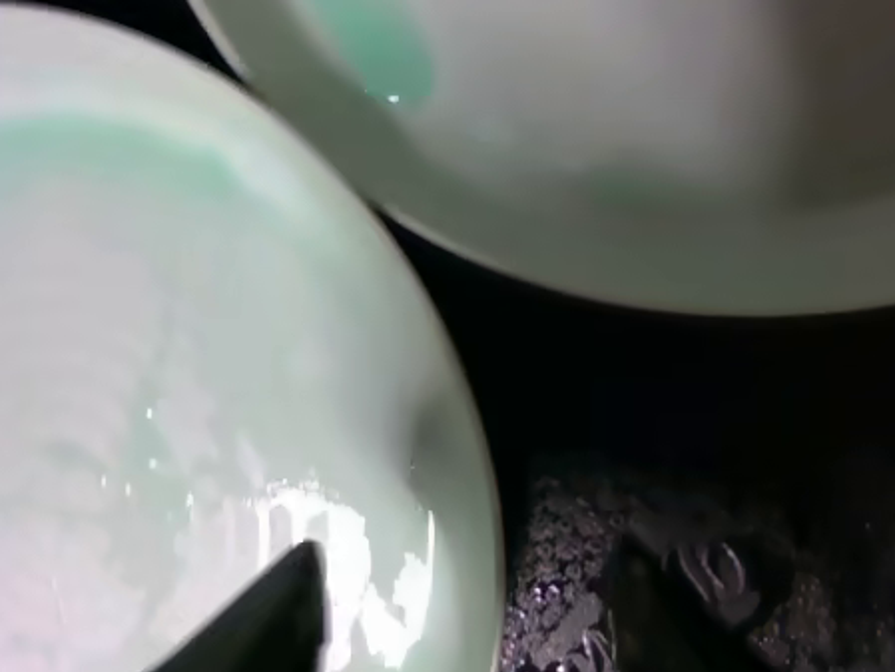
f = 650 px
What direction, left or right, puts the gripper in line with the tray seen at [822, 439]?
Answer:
right
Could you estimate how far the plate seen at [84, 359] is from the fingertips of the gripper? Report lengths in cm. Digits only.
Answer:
8.4
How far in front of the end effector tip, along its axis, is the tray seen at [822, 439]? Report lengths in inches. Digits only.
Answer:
0.8
